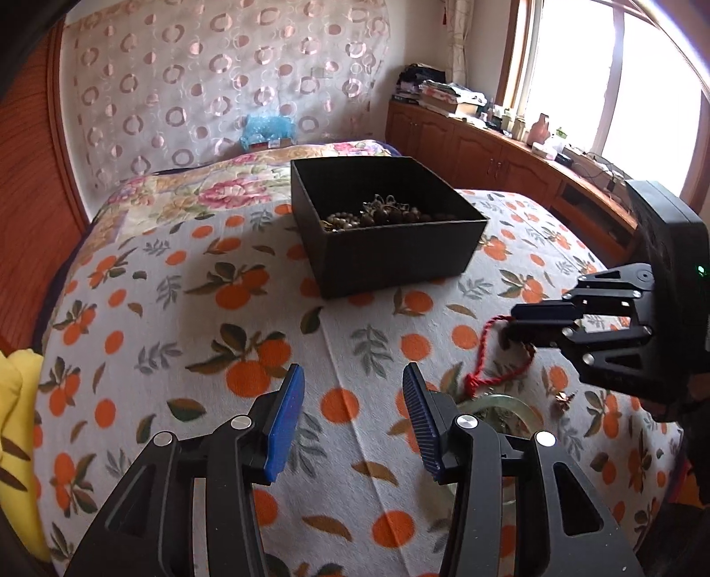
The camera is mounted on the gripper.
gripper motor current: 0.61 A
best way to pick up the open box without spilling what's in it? Keep it level and lift gently
Tell me the distance between the camera and the black box at pixel (391, 235). Close to 16.3 cm.
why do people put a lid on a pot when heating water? It traps heat so the water boils sooner.
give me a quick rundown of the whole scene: A bed covered with a fruit-print sheet has an open black box on it, with a red braided cord and a pale bangle lying nearby. Black gripper jaws show at the bottom and another black gripper reaches in from the right. Behind the bed are a patterned curtain, a wooden cabinet with clutter on top and a bright window.
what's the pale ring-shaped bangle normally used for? Worn on the wrist as jewelry
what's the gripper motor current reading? 0.61 A
